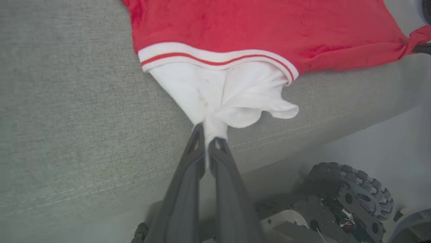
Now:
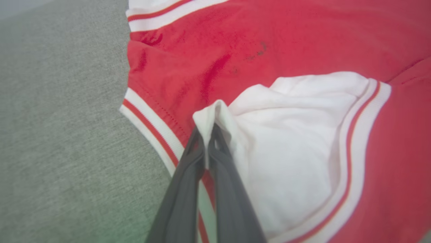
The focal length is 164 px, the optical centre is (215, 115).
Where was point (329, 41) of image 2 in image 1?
out of view
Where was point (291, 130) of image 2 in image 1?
out of view
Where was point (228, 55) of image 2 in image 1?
out of view
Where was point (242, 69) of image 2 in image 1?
out of view
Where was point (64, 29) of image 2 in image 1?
out of view
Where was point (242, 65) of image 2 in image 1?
out of view
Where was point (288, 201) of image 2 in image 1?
out of view
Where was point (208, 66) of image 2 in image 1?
out of view
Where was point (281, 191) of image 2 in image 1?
out of view
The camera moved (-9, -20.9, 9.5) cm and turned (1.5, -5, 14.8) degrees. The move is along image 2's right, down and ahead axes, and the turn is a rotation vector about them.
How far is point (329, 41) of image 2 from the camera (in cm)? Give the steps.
Same point in image 1: out of view, so can't triangulate
Depth ≈ 14.8 cm
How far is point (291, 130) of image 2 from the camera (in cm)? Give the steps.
Same point in image 1: out of view, so can't triangulate
Depth ≈ 11.0 cm
